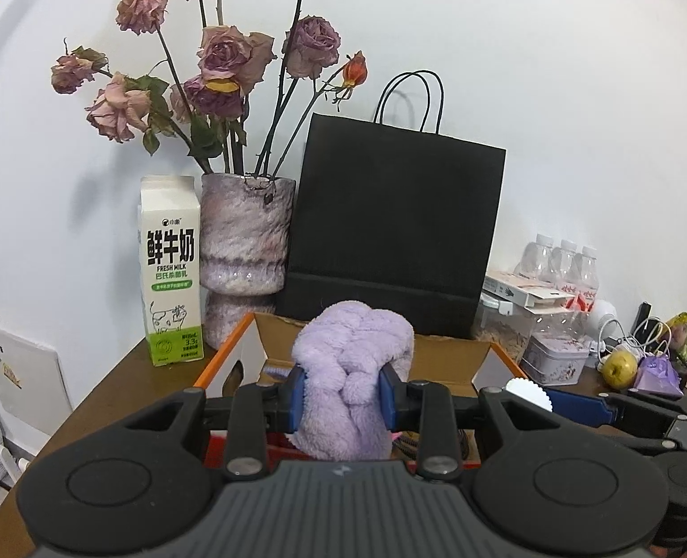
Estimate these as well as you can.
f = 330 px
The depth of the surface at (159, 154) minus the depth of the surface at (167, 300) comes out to 10cm.
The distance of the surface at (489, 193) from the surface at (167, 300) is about 41cm.
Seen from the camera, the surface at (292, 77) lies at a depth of 29cm.
